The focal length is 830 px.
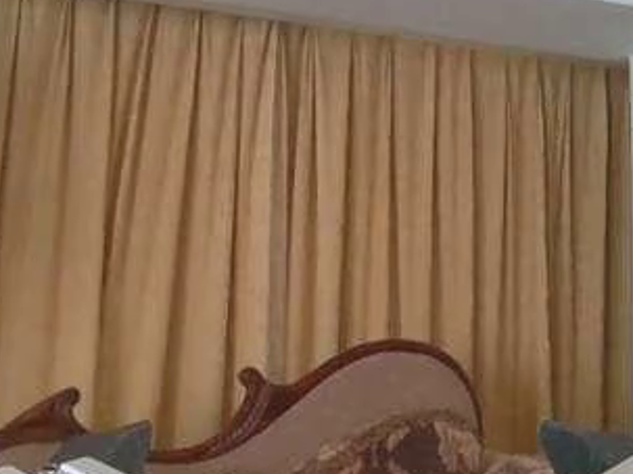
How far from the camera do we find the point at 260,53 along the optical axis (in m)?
3.31

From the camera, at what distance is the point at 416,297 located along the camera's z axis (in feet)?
11.25

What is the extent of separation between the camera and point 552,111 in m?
3.72

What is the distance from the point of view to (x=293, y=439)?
258.4 cm

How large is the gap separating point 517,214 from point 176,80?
1566 mm

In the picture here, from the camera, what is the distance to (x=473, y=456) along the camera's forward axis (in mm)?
2488

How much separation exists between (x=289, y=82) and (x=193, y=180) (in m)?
0.58

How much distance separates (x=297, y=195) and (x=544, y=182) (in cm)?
112.8

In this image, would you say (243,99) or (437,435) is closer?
(437,435)

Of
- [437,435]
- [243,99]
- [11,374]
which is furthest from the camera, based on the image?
[243,99]

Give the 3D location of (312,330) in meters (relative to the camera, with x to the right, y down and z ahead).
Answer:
(-0.018, 0.375, 3.283)

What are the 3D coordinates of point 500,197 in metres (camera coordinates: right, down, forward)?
(0.795, -0.171, 3.586)

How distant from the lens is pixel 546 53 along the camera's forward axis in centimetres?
373.5

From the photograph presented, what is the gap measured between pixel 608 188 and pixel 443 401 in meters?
1.56

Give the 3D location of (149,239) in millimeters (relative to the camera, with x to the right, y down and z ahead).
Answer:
(-636, 9, 3126)

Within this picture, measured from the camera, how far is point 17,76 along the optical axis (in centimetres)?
303.6

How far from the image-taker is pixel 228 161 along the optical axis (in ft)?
10.63

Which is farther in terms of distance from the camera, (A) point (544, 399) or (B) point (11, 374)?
(A) point (544, 399)

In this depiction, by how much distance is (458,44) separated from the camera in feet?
11.86

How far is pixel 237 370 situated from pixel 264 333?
17.5cm

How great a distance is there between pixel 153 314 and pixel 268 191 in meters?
0.65

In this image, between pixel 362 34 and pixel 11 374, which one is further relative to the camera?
pixel 362 34

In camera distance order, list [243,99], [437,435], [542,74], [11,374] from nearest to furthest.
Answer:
[437,435]
[11,374]
[243,99]
[542,74]
